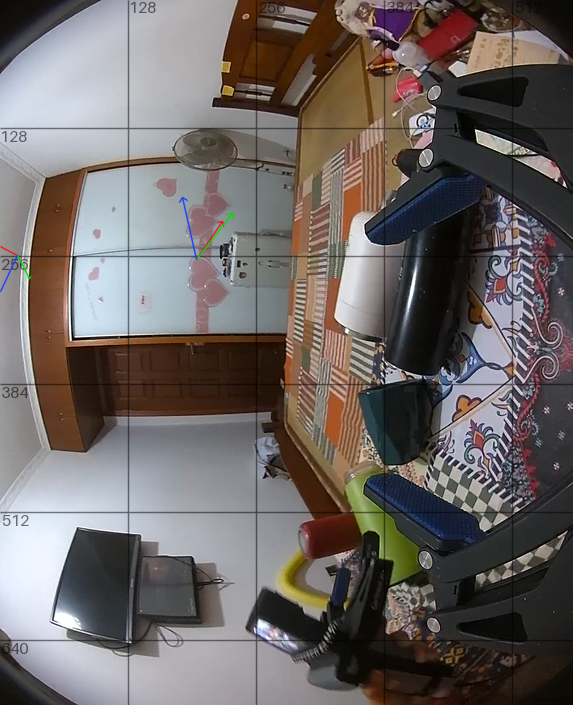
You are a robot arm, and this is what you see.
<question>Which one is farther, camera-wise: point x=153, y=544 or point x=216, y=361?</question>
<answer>point x=216, y=361</answer>
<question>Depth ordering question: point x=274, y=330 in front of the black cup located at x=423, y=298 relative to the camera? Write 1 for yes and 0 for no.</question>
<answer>0</answer>
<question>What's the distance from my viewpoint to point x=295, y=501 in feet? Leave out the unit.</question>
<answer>5.5</answer>
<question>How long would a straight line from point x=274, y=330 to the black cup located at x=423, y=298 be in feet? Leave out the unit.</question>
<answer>6.7</answer>
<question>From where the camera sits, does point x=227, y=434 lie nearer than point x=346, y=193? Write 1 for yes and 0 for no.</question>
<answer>0</answer>
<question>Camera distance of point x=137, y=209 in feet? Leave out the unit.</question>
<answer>5.4</answer>
